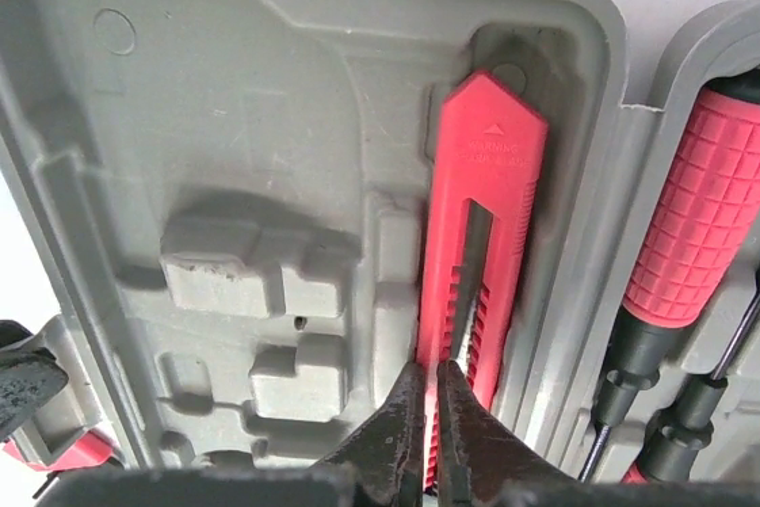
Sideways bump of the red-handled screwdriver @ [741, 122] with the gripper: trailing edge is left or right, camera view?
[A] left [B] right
[A]
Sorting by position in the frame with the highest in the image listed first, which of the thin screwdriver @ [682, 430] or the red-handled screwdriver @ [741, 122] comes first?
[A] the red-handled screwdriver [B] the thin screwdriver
[A]
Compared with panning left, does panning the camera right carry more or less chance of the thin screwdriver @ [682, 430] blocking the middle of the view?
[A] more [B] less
[A]
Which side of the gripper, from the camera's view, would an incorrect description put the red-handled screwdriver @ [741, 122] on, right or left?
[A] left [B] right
[A]
